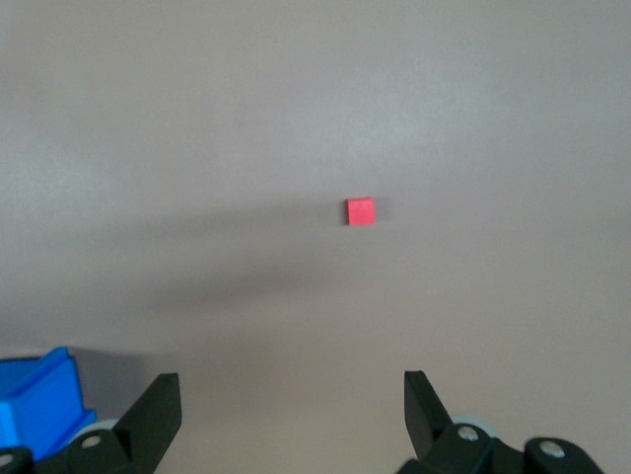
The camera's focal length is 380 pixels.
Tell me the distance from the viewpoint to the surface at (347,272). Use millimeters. 592 millimeters
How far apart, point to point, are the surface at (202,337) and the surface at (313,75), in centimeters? 43.5 centimeters
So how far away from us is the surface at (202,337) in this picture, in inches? 24.2 inches
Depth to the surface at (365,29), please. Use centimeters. 52.6 centimeters
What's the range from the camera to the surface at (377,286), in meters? 0.596 meters
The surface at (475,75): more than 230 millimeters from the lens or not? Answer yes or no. Yes
